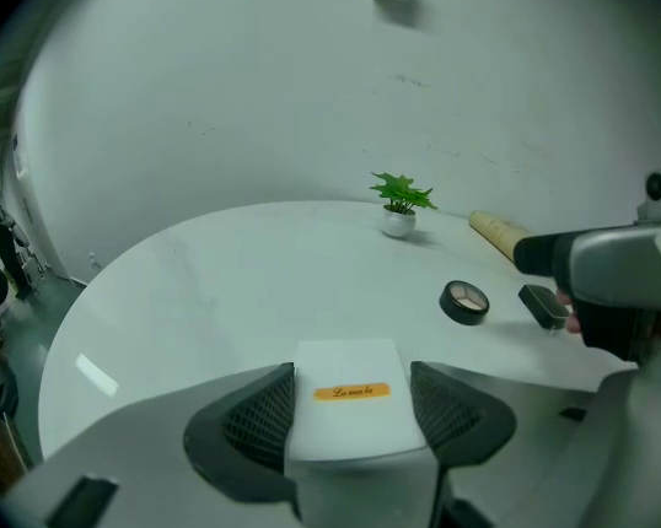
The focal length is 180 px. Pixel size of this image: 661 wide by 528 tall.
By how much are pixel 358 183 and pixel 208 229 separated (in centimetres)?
36.7

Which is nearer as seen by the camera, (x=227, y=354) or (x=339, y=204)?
(x=227, y=354)

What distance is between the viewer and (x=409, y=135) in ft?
1.265

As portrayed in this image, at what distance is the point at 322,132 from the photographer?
1.351ft

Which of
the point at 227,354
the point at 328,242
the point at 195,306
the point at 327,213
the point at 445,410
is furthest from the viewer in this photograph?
the point at 327,213

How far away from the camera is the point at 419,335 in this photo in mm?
140

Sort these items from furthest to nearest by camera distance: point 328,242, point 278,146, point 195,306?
point 278,146, point 328,242, point 195,306

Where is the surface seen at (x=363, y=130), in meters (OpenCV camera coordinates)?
(0.073, -0.330, 0.398)

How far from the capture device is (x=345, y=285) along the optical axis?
195 millimetres

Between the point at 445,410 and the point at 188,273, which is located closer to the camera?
the point at 445,410

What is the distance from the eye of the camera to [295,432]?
7.1 centimetres

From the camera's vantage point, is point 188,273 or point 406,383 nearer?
point 406,383

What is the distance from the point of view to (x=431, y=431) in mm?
57

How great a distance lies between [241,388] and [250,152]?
564 millimetres

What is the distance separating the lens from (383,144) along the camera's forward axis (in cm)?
40.7

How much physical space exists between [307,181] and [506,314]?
0.509m

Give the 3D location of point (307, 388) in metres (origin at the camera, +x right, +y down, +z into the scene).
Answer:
(-0.014, 0.071, 0.093)

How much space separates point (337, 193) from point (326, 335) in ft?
1.412

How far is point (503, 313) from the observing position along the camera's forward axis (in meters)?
0.156

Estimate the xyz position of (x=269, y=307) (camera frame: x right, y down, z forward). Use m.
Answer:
(-0.056, 0.040, 0.165)

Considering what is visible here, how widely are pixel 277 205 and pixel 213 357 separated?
37.4 cm

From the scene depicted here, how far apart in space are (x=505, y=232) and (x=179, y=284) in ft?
1.775

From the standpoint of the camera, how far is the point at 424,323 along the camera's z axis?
0.151 metres
